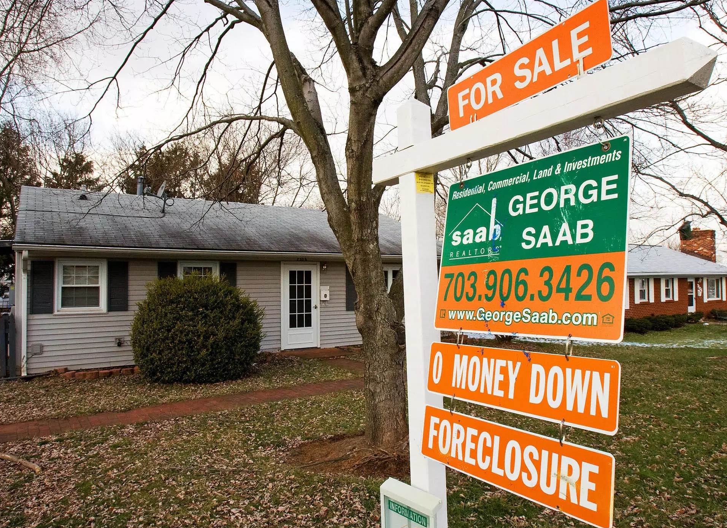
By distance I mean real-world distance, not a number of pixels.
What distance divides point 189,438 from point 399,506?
13.4 ft

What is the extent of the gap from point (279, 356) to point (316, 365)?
1.54m

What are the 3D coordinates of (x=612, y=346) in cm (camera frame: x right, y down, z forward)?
(789, 261, 1488)

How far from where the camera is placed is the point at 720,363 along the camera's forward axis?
429 inches

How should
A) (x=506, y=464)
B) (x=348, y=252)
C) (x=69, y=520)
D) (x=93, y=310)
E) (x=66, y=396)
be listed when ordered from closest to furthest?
1. (x=506, y=464)
2. (x=69, y=520)
3. (x=348, y=252)
4. (x=66, y=396)
5. (x=93, y=310)

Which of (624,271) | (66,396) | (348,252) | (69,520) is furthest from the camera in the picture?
(66,396)

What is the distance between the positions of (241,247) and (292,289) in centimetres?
197

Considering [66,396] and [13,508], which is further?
[66,396]

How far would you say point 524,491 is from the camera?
1.71 metres

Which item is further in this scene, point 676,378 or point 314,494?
point 676,378

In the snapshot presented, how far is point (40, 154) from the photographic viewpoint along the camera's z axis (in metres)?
22.2

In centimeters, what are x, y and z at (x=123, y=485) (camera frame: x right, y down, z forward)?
(-212, 195, 410)

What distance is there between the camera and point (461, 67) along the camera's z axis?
6.61 m

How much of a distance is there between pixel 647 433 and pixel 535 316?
193 inches

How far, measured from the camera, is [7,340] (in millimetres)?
9116

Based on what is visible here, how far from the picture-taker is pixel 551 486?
163cm

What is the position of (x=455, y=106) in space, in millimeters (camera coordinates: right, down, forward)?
(430, -741, 2196)

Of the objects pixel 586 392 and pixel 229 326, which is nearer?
pixel 586 392

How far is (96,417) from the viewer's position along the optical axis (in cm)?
645

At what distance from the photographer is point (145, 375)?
28.8ft

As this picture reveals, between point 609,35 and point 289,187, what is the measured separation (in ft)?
29.4

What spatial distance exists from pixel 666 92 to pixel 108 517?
4323mm

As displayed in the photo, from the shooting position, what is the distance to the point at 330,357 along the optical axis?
11414mm
